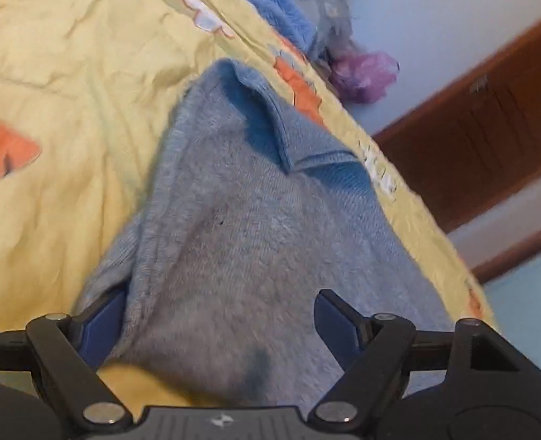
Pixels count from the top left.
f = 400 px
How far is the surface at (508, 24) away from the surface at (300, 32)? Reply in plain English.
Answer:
That's roughly 1.916 meters.
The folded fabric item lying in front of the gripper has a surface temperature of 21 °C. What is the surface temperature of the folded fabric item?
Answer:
The surface temperature of the folded fabric item is 21 °C.
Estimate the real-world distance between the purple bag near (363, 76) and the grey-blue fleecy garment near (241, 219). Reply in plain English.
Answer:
Close to 1.873 meters.
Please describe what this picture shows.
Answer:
A piece of soft fabric lies folded on a patterned cloth, with the black jaws of a gripper in the foreground and a few items in the background.
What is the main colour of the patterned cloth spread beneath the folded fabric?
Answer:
Pale yellow
